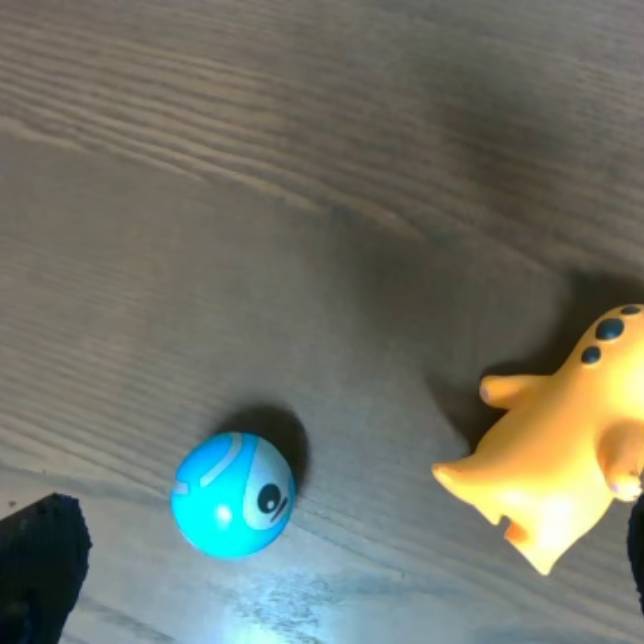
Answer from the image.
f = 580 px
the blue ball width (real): 0.056 m
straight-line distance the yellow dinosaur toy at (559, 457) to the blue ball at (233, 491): 0.146 m
